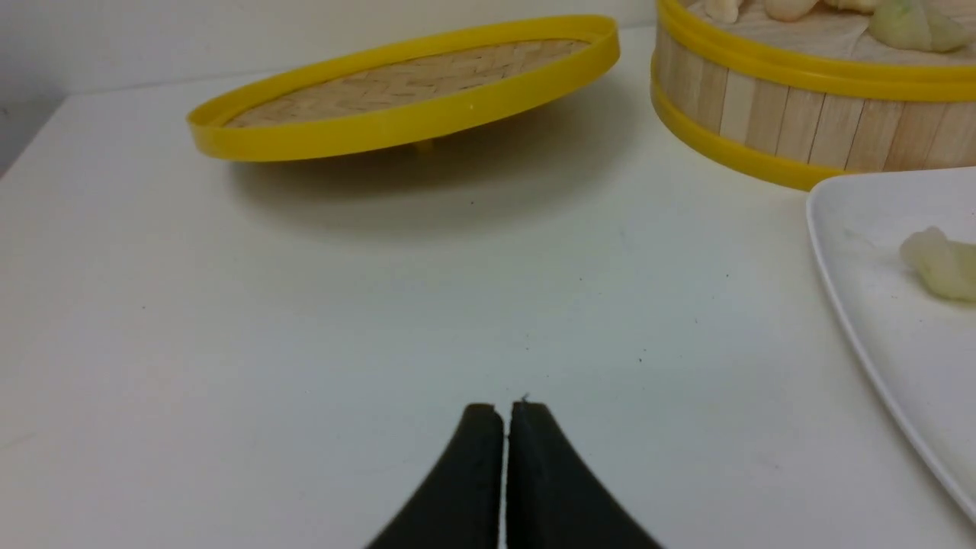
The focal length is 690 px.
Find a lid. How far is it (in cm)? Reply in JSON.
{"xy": [405, 85], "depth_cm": 47.7}
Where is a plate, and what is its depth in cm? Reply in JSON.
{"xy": [877, 328], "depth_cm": 28.8}
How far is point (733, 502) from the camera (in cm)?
24.0
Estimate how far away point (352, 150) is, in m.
0.308
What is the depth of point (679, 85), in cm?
40.3
